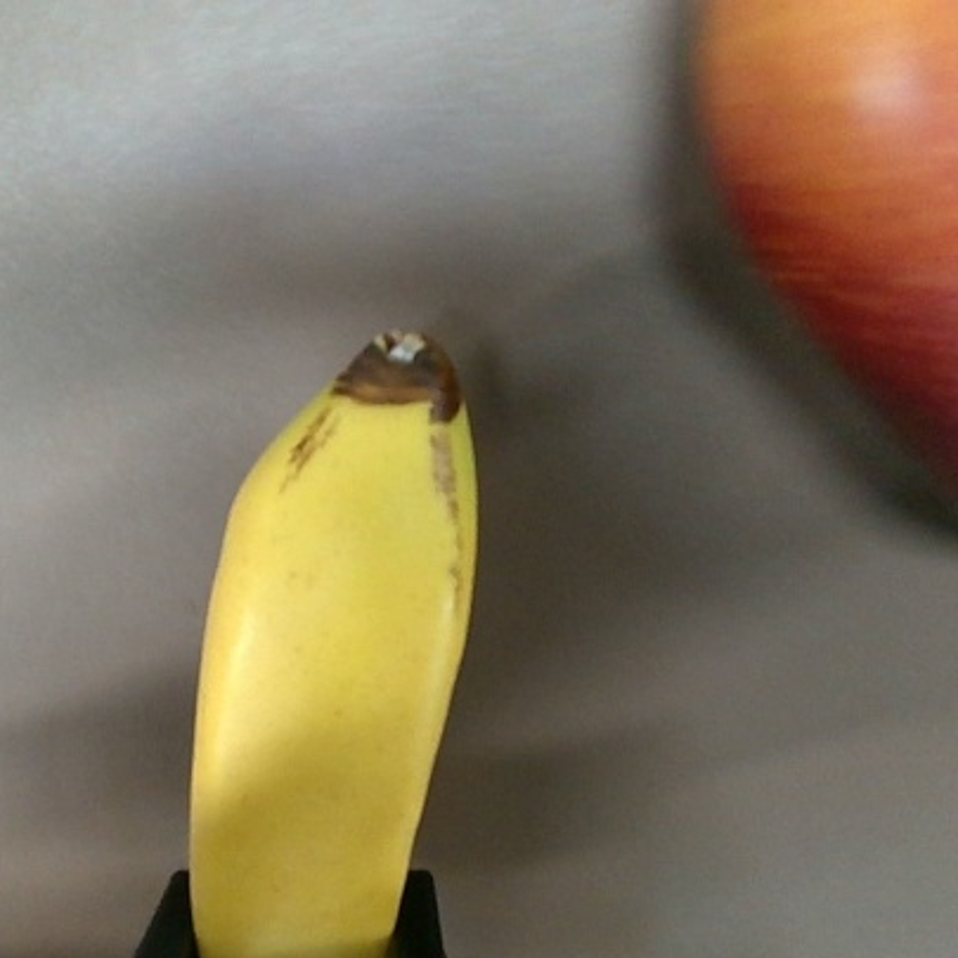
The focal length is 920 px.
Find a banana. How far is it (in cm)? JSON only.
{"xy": [344, 578], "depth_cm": 11.0}
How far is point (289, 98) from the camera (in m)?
0.134
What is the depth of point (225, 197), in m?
0.140
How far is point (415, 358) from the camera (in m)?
0.108
